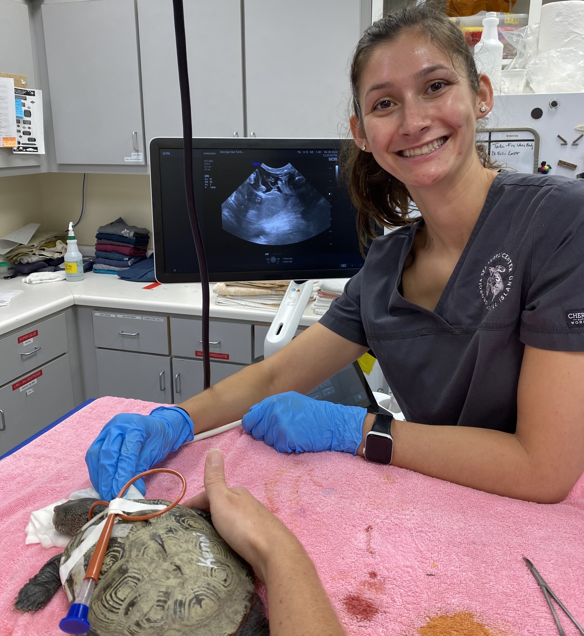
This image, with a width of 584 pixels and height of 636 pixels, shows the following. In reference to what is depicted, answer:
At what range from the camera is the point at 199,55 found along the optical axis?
8.30ft

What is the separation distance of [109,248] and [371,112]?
2257mm

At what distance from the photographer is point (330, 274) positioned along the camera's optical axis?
1.45m

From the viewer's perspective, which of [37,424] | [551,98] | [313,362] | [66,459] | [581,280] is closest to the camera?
[581,280]

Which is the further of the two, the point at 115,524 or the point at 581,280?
the point at 581,280

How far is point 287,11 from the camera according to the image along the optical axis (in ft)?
7.93

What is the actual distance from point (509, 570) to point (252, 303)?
1.71m

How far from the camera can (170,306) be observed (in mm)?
2396

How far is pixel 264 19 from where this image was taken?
2.44 meters

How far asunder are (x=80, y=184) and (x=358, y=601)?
125 inches

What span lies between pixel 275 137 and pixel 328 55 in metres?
0.43

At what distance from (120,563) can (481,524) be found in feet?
1.68

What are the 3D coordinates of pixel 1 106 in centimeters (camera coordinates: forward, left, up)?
(250, 136, 99)

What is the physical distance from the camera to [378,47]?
1012 millimetres

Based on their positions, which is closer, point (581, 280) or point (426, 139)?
point (581, 280)

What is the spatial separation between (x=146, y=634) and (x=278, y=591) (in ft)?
0.50

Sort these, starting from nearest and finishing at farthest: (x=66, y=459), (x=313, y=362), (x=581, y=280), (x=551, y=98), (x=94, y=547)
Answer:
(x=94, y=547)
(x=581, y=280)
(x=66, y=459)
(x=313, y=362)
(x=551, y=98)

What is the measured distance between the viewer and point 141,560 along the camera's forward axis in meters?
0.63

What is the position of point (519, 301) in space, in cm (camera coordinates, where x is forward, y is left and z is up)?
(92, -39, 3)

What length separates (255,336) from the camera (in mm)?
2344

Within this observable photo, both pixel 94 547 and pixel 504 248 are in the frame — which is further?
pixel 504 248

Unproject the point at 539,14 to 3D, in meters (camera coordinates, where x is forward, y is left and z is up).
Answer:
(1.81, -0.84, 1.03)

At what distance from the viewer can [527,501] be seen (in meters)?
0.86
